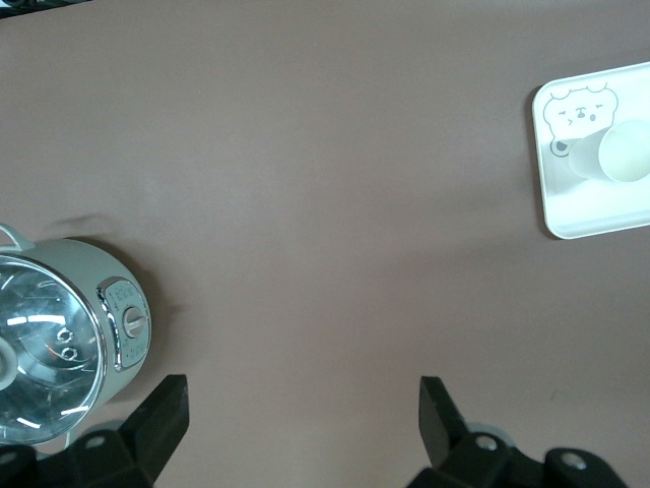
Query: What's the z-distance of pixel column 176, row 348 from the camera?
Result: 23.8 in
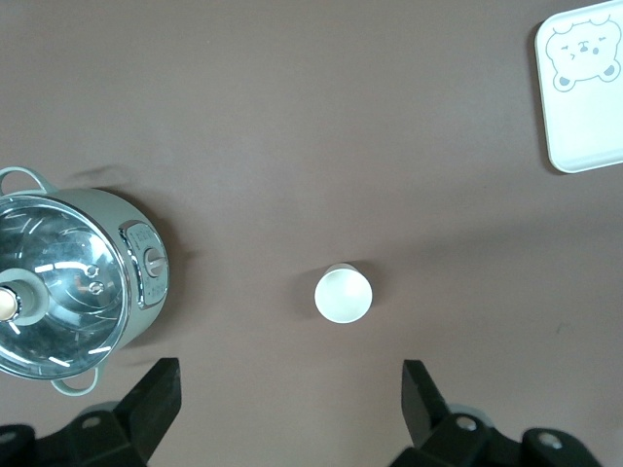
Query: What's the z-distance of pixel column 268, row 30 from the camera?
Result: 21.4 in
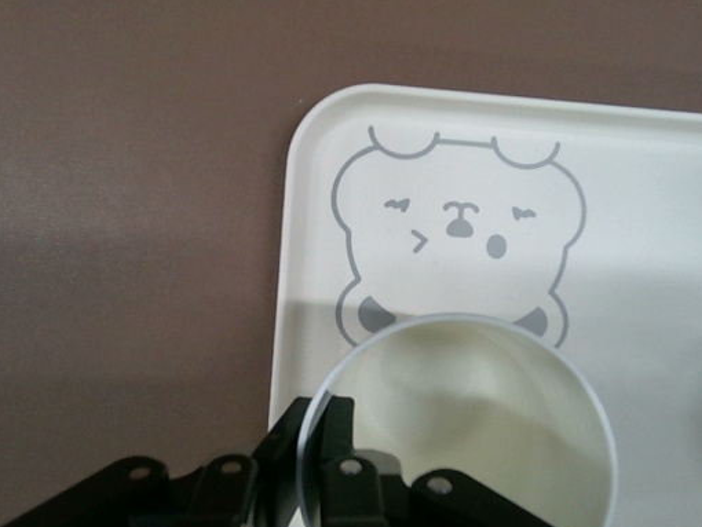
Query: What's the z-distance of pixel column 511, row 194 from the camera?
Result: 8.5 in
